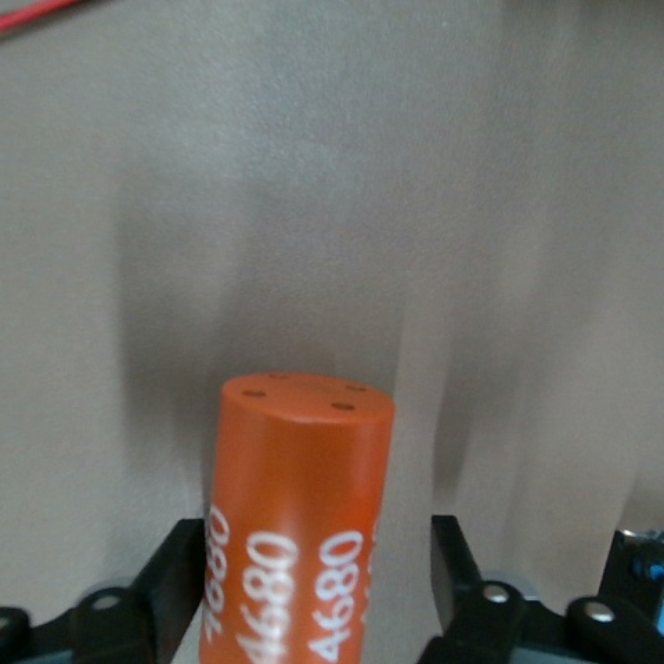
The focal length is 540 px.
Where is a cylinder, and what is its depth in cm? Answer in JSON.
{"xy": [303, 439], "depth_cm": 11.2}
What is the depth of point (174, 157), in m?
0.15
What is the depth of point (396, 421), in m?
0.17
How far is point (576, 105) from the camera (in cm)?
15.5
